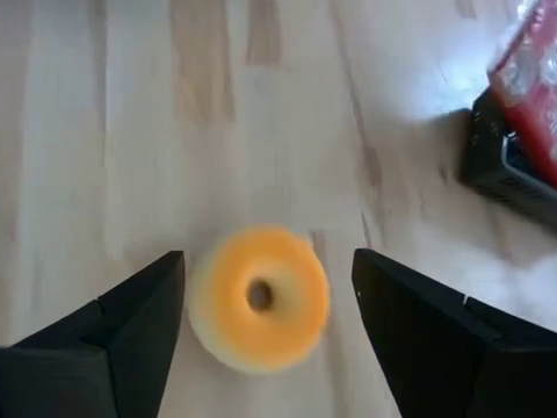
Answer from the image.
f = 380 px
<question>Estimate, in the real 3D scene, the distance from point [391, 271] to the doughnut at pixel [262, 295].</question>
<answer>5.6 in</answer>
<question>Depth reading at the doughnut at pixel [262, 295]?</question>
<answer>8.8 in</answer>
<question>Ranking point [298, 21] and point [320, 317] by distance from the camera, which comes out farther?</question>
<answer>point [298, 21]</answer>
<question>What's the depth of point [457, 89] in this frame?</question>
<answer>13.9 in</answer>
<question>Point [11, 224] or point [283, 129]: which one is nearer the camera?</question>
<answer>point [11, 224]</answer>
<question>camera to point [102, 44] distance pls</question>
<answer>9.5 in</answer>
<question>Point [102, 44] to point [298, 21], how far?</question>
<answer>6.1 in</answer>
